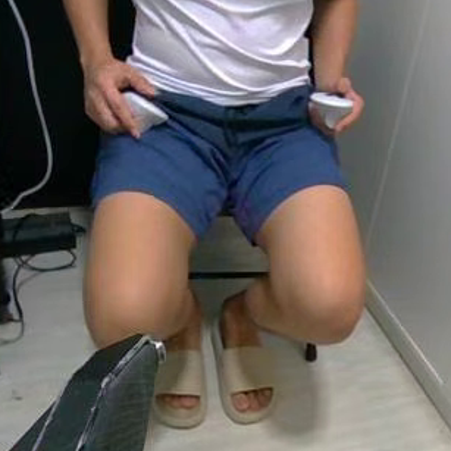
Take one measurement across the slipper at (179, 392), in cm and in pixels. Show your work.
Actual size ≈ 14.1 cm
Endpoints: (179, 351), (179, 428)
Size in pixels = 428 − 351 = 77 px
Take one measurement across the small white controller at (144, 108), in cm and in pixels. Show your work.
Actual size ≈ 5.1 cm
Endpoints: (136, 92), (153, 125)
Size in pixels = √((153 − 136)² + (125 − 92)²) = 37 px
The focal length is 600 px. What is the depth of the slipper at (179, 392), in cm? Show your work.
Depth = focal length × actual size ÷ size in pixels = 600 × 14.1 ÷ 77 = 109.9 cm
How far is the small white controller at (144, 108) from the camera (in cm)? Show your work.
Depth = focal length × actual size ÷ size in pixels = 600 × 5.1 ÷ 37 = 82.7 cm
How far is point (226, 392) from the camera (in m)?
1.129
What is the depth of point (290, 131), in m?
0.943
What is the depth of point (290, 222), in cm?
85.7
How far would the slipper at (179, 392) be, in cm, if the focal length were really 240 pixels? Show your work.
Depth = focal length × actual size ÷ size in pixels = 240 × 14.1 ÷ 77 = 43.9 cm
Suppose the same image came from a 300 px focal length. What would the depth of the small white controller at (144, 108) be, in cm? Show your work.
Depth = focal length × actual size ÷ size in pixels = 300 × 5.1 ÷ 37 = 41.4 cm
